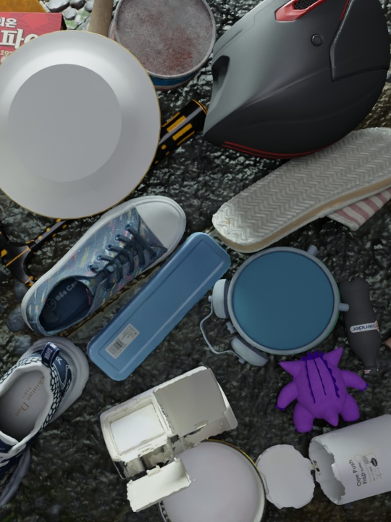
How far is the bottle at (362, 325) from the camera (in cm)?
76.6
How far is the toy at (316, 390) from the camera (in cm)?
75.1
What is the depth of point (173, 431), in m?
0.66
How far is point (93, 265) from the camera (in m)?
0.75
